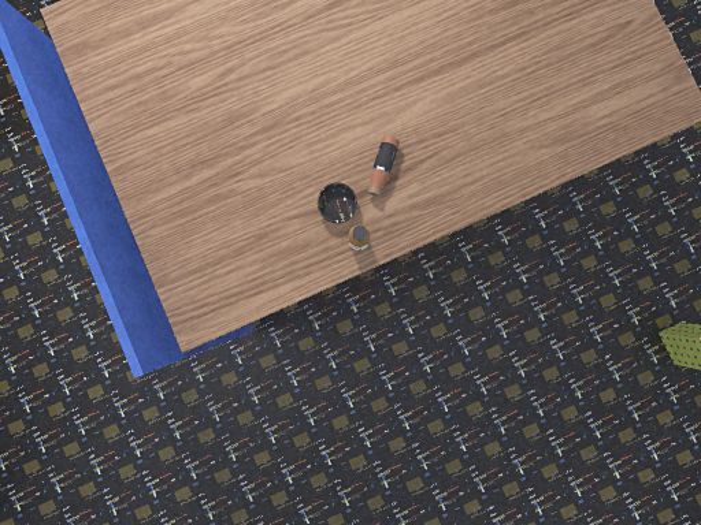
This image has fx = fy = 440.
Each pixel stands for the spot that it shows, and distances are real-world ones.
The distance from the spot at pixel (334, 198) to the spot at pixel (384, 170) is 131 mm.
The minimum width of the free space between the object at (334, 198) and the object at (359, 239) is 31 mm.
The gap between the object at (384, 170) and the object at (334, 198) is 29 mm.
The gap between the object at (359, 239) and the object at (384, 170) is 89 mm.
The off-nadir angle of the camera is 4 degrees.
